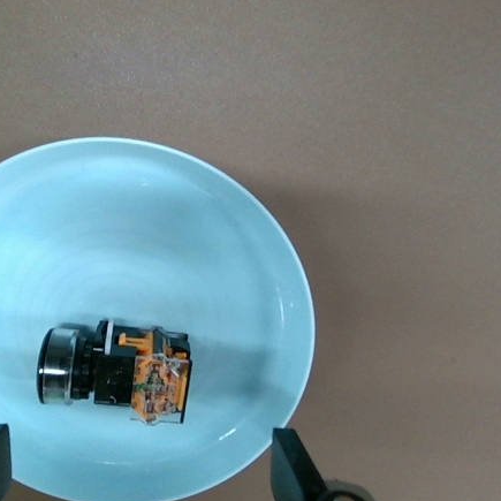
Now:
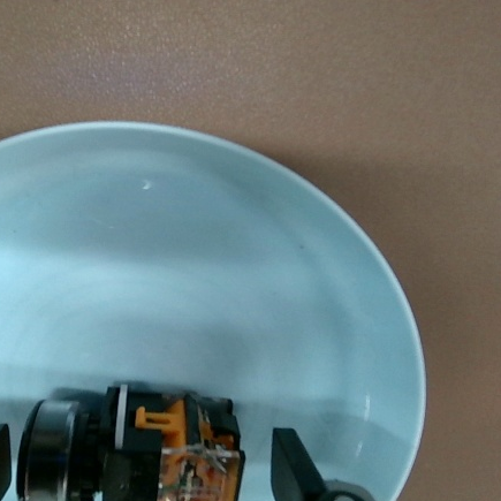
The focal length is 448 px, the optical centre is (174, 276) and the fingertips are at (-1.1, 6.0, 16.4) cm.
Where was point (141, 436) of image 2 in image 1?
[123, 349]
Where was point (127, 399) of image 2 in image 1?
[113, 327]
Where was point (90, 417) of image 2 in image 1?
[87, 340]
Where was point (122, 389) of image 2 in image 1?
[110, 321]
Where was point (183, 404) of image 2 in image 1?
[153, 334]
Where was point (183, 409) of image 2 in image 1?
[152, 337]
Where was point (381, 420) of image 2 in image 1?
[288, 348]
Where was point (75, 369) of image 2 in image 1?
[77, 308]
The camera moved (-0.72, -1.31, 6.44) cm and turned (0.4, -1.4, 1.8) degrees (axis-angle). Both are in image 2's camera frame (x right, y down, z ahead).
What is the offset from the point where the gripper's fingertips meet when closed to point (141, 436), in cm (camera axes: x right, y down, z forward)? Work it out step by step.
In image 1: (123, 349)
Lens distortion: small
Corrected for the turn = (123, 349) rotated by (-0.4, 1.4, -1.8) degrees = (136, 353)
Parallax in y = 353 - 436 = -83 px
Pixels from centre = 353 - 276 = 77 px
Depth = (focal length * move down - pixels from centre * move ahead) / parallax = (448 * (-1.31) - 77 * 6.44) / (-83) = (-586.88 - 495.88) / (-83) = -1082.76 / (-83) = 13.0 cm
Right of the camera = (x - centre x) * depth / focal length = (141 - 174) * 13.0 / 448 = -1.0 cm
Down from the camera = (y - centre y) * depth / focal length = (436 - 276) * 13.0 / 448 = 4.6 cm
Offset = (right, down, depth) - fingertips = (-1.0, 4.6, 13.0) - (-1.1, 6.0, 16.4) = (0.1, -1.4, -3.4) cm
If I closed now, would that point be between the fingertips? maybe
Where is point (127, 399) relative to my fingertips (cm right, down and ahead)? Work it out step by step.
In image 1: (113, 327)
Lens distortion: small
Corrected for the turn = (113, 327) rotated by (-0.4, 1.4, -1.8) degrees = (126, 332)
Parallax in y = 332 - 399 = -67 px
Pixels from centre = 332 - 276 = 56 px
Depth = (focal length * move down - pixels from centre * move ahead) / parallax = (448 * (-1.31) - 56 * 6.44) / (-67) = (-586.88 - 360.64) / (-67) = -947.52 / (-67) = 14.1 cm
Right of the camera = (x - centre x) * depth / focal length = (127 - 174) * 14.1 / 448 = -1.5 cm
Down from the camera = (y - centre y) * depth / focal length = (399 - 276) * 14.1 / 448 = 3.9 cm
Offset = (right, down, depth) - fingertips = (-1.5, 3.9, 14.1) - (-1.1, 6.0, 16.4) = (-0.4, -2.1, -2.3) cm
If I closed now, would that point be between the fingertips? no
